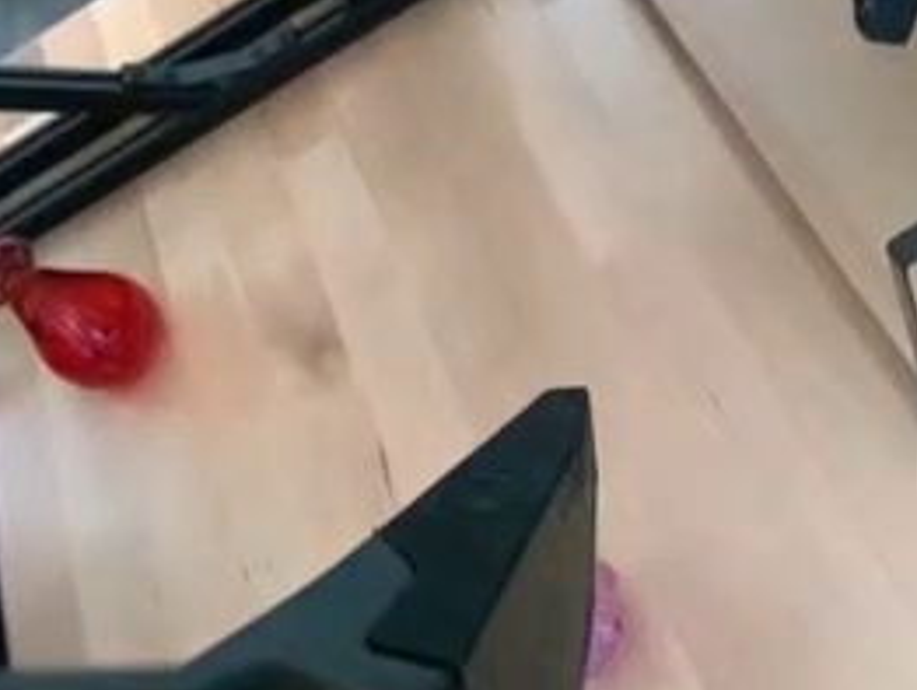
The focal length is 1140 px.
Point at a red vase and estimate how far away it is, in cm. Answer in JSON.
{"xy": [92, 316], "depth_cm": 63.3}
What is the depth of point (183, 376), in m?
0.657
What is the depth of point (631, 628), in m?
0.509
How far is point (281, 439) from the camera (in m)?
0.616
